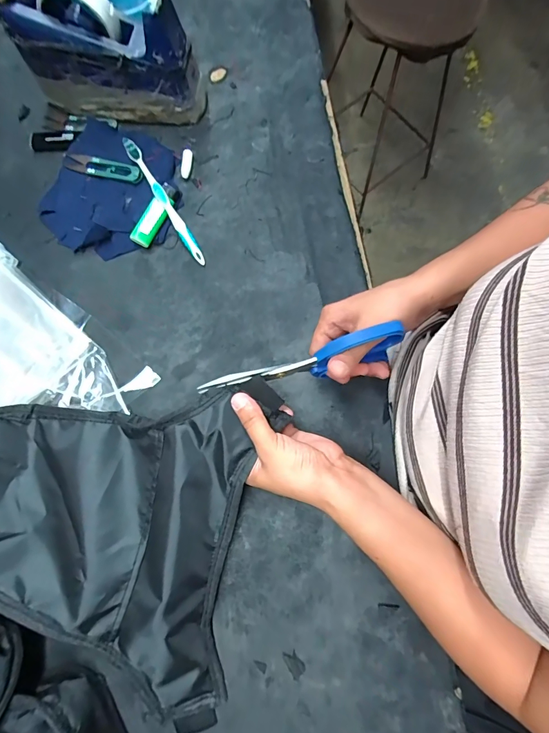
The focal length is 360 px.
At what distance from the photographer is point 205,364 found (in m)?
0.405

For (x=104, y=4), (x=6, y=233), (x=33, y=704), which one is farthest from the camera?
(x=6, y=233)

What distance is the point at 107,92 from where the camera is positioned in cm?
43.7

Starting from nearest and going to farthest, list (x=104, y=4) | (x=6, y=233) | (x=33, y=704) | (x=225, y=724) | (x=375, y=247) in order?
(x=33, y=704)
(x=225, y=724)
(x=104, y=4)
(x=6, y=233)
(x=375, y=247)

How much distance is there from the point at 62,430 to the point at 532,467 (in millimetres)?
372

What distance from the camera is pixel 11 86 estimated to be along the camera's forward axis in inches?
19.06

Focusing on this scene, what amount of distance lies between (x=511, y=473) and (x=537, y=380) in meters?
0.055

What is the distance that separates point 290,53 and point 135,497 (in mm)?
587

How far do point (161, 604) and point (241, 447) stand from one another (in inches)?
5.87

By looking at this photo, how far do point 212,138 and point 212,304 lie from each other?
0.228 metres

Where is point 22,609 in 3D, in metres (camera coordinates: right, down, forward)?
(-0.218, 0.210, 0.311)

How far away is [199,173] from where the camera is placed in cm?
45.5

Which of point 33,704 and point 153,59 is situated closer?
point 33,704

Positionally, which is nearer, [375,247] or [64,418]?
[64,418]

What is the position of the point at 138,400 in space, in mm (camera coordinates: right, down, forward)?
(-148, 37, 391)

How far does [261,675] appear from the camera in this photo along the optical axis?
13.26 inches

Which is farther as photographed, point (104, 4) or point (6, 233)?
point (6, 233)

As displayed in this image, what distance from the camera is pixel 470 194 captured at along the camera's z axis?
4.480 ft

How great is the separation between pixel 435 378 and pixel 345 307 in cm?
9.4

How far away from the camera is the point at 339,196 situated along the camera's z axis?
44.5 centimetres

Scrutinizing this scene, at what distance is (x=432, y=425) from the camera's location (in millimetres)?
293

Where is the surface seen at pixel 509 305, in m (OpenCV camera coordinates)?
(0.140, -0.037, 0.219)

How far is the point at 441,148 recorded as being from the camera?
137.9 centimetres
